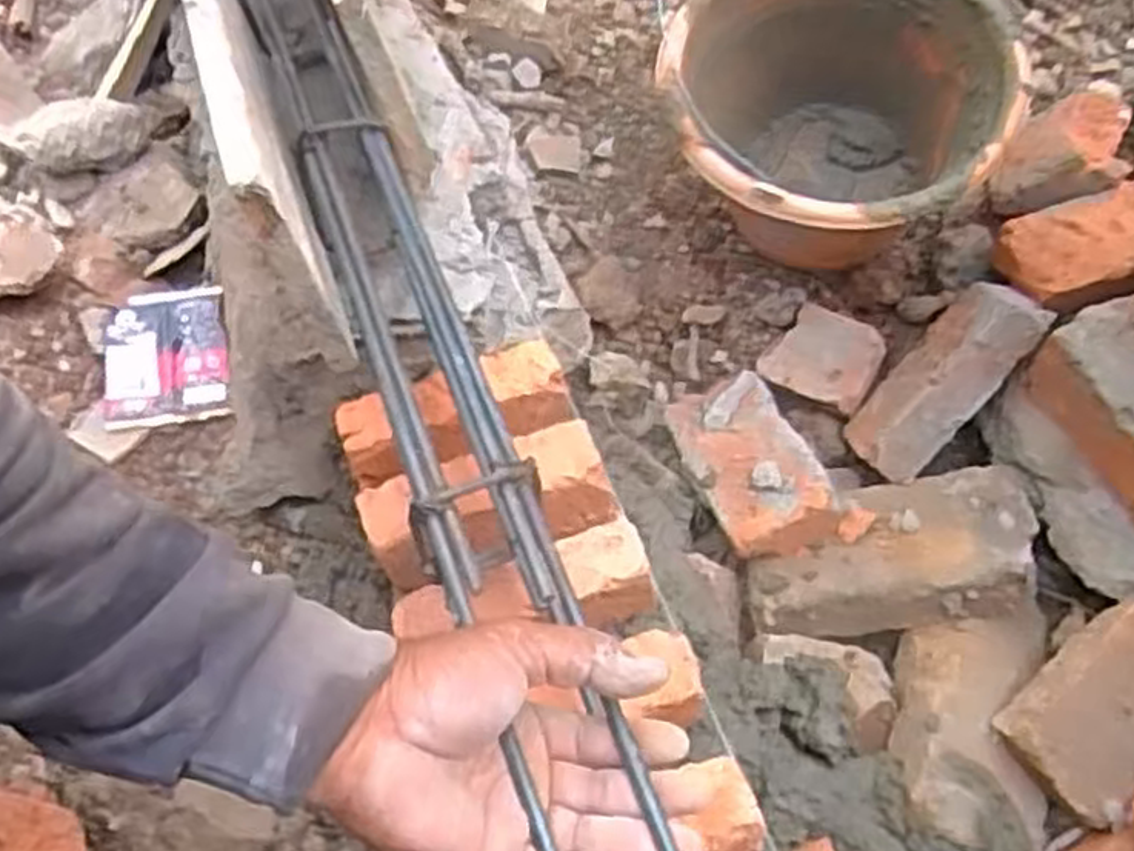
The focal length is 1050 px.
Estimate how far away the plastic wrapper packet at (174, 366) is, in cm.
80.2
